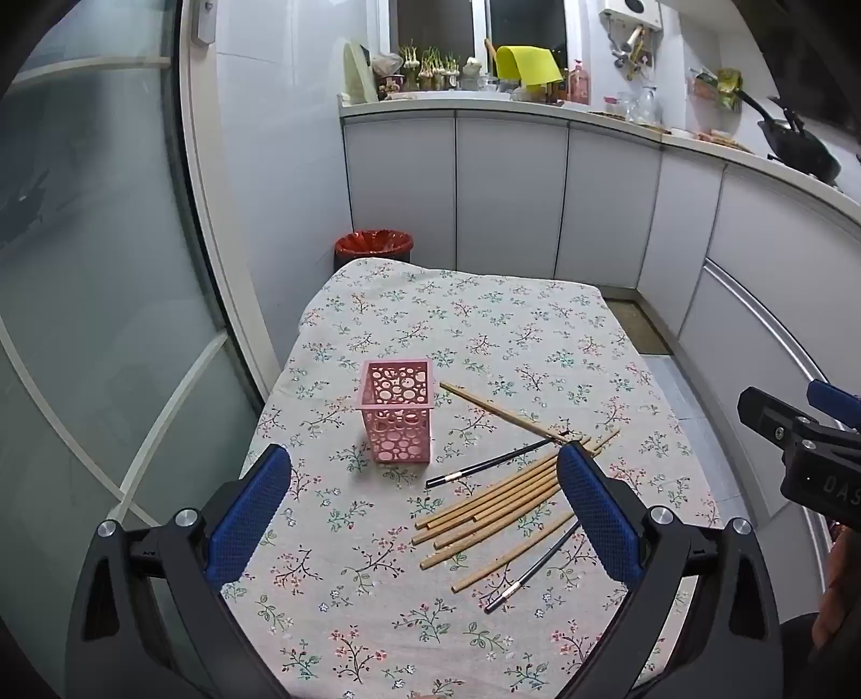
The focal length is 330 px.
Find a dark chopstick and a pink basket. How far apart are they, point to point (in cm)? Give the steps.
Dark chopstick: pixel (521, 581), depth ≈ 25.3 cm
Pink basket: pixel (396, 389), depth ≈ 39.5 cm
Offset in the image plane ≈ 21.6 cm
Depth offset = 39.5 - 25.3 = 14.2 cm
Total distance = √(offset in the image plane² + depth offset²) = √(21.6² + 14.2²) = 25.8 cm
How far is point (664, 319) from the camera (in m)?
1.003
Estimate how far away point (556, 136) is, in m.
0.897
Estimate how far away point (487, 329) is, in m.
0.582
